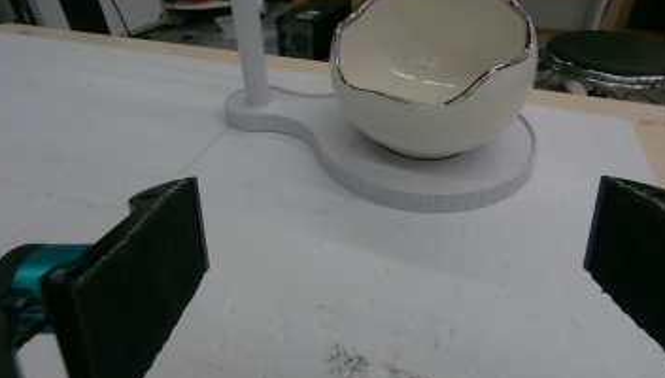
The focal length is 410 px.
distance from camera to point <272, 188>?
Roughly 0.284 m.

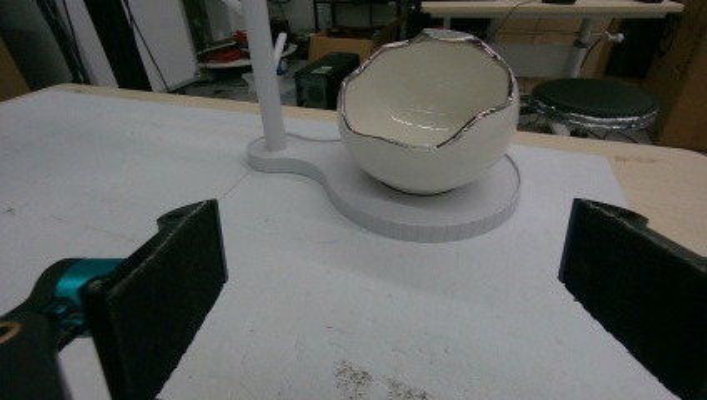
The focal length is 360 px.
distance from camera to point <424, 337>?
Roughly 0.198 m.

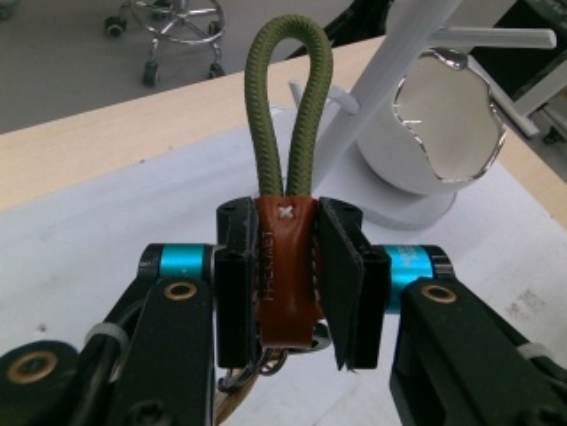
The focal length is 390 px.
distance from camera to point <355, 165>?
Roughly 0.385 m.

